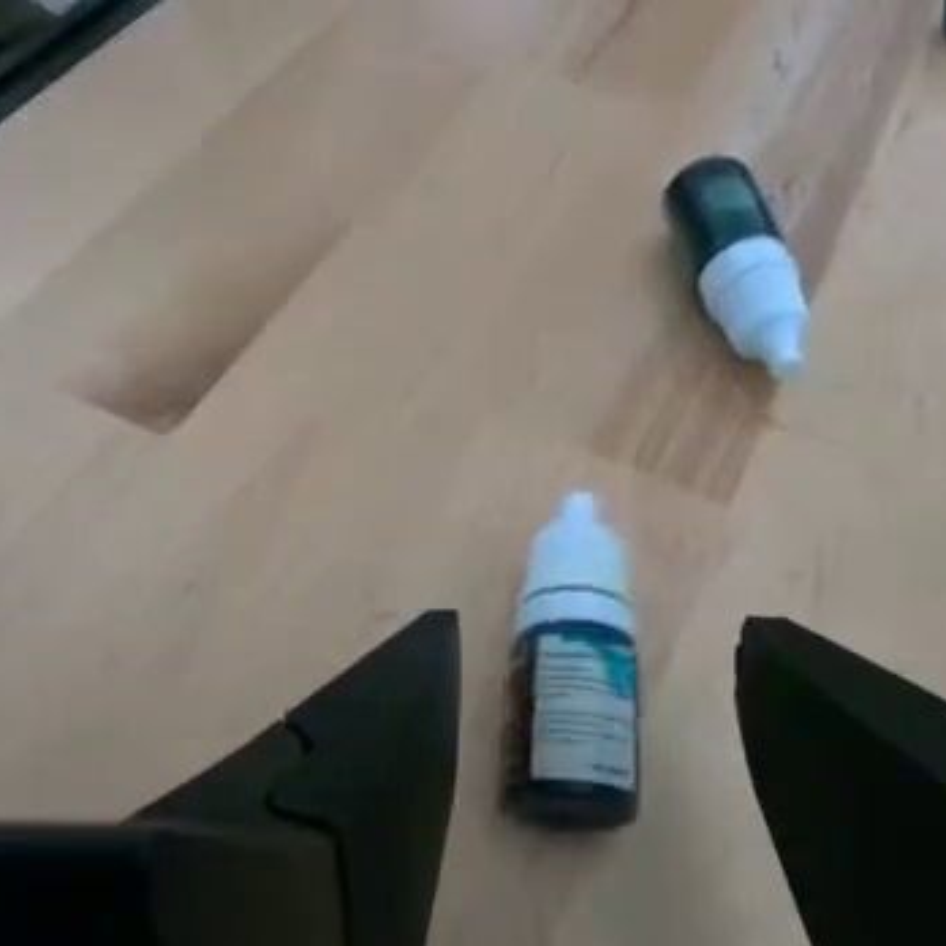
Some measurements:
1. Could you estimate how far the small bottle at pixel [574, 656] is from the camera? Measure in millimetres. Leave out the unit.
124
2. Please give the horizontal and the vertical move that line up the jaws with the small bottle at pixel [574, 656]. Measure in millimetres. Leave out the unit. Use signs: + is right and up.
[-1, -9]
